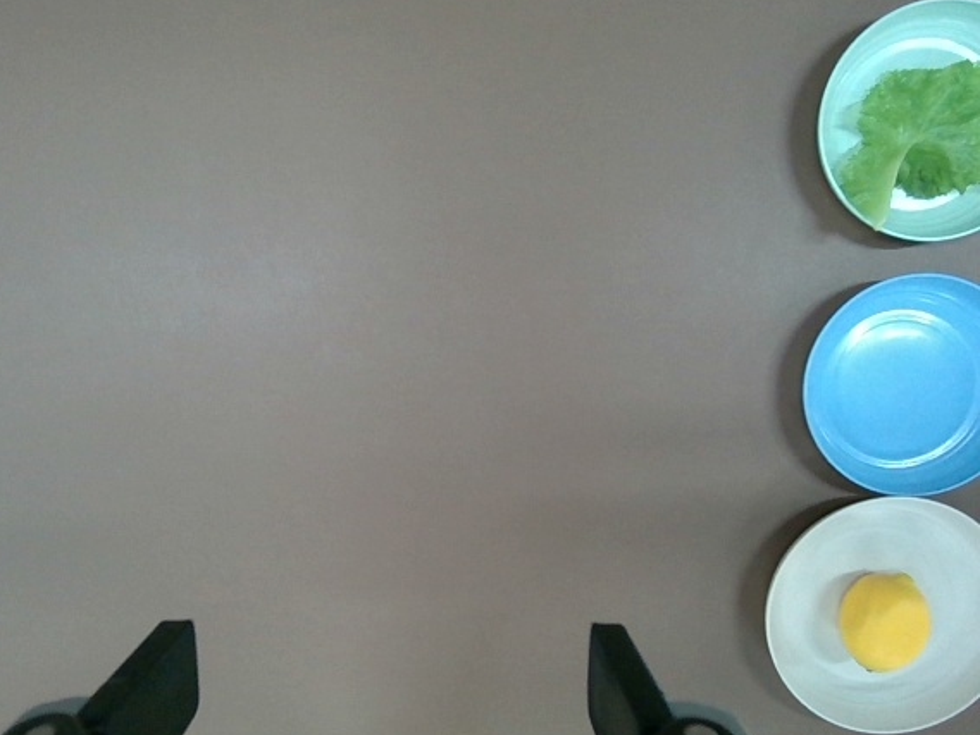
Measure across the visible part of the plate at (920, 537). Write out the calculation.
Actual size ≈ 22.4 cm
Edge pixels: (872, 500), (872, 732)
Size in pixels = 732 − 500 = 232 px
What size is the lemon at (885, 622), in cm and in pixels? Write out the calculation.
Actual size ≈ 8.3 cm
Edge pixels: (885, 574), (885, 670)
Size in pixels = 670 − 574 = 96 px
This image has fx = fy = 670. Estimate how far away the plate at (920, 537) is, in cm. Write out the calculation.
Distance = focal length × actual size / size in pixels = 670 × 22.4 / 232 = 64.7 cm
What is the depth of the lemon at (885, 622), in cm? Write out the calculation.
Distance = focal length × actual size / size in pixels = 670 × 8.3 / 96 = 57.9 cm
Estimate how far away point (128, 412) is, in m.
0.630
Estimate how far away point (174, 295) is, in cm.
61.8
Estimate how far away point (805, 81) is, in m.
0.585
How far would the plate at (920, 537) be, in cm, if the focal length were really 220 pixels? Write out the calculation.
Distance = focal length × actual size / size in pixels = 220 × 22.4 / 232 = 21.2 cm
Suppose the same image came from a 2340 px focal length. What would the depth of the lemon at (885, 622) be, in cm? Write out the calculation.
Distance = focal length × actual size / size in pixels = 2340 × 8.3 / 96 = 202.3 cm
